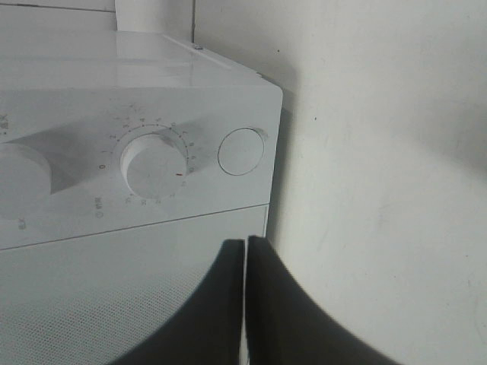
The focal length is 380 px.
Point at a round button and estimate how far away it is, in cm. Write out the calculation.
Pixel: (242, 150)
Edges: (241, 128), (241, 175)
Apparent size = 175 − 128 = 47 px
Physical size ≈ 3.5 cm
Depth = focal length × physical size / apparent size = 380 × 3.5 / 47 = 28.3 cm
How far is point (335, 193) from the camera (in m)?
0.246
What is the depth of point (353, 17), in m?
0.217
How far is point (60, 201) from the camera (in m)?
0.225
